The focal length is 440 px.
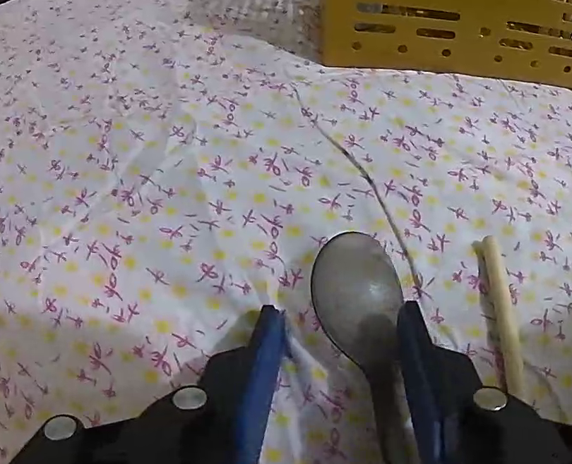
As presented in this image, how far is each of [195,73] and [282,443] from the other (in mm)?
164

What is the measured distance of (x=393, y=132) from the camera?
0.571ft

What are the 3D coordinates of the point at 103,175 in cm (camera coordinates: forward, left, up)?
(16.1, 7.2, 2.1)

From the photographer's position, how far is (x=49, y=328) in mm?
126

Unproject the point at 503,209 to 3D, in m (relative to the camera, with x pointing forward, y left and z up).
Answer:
(0.150, -0.082, 0.008)

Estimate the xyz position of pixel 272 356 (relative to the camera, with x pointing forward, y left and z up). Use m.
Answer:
(0.102, 0.004, -0.030)

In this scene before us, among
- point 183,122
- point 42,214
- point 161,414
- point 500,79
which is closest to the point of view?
point 161,414

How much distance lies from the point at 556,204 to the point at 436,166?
0.176ft

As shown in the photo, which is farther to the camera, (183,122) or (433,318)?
(183,122)

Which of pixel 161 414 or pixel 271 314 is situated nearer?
pixel 161 414

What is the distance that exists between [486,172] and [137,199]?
13.7 cm

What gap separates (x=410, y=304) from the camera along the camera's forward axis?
0.111 metres

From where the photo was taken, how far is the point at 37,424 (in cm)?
10.8

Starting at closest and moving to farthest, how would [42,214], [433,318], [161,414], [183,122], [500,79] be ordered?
[161,414]
[433,318]
[42,214]
[183,122]
[500,79]

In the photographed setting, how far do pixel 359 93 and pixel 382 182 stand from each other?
0.052 meters

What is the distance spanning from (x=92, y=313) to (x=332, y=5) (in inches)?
6.30

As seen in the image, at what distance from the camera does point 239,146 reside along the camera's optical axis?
16.9 cm

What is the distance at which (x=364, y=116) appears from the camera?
0.178 m

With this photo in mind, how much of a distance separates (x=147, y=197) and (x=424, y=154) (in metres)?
0.108

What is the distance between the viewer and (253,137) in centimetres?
17.1

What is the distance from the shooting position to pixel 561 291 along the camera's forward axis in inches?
5.11

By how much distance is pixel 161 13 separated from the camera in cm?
23.4
